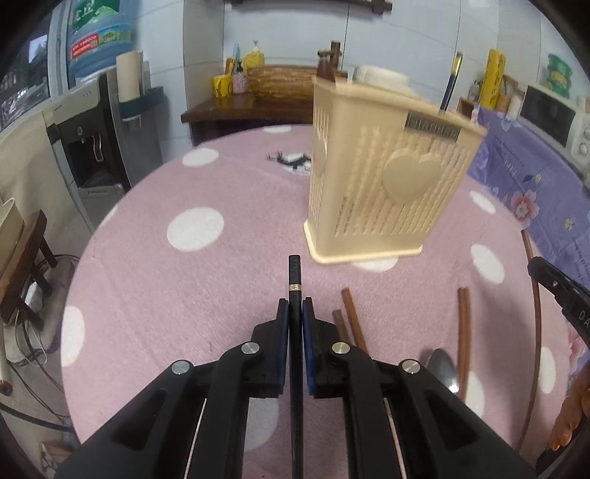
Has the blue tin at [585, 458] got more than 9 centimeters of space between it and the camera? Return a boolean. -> I'd need a view that shows the blue tin, and this one doesn't.
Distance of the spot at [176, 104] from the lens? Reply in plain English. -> The distance from the camera to the spot at [176, 104] is 64.4 centimeters.
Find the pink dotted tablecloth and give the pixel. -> [177, 287]
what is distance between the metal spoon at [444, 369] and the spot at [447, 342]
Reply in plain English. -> The segment joining the metal spoon at [444, 369] and the spot at [447, 342] has a length of 4.3 centimeters.
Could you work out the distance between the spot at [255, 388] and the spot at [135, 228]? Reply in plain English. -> The spot at [255, 388] and the spot at [135, 228] are 26.2 centimeters apart.
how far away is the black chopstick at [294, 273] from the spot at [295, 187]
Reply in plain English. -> distance from the spot at [295, 187] to the black chopstick at [294, 273] is roughly 19.7 centimeters
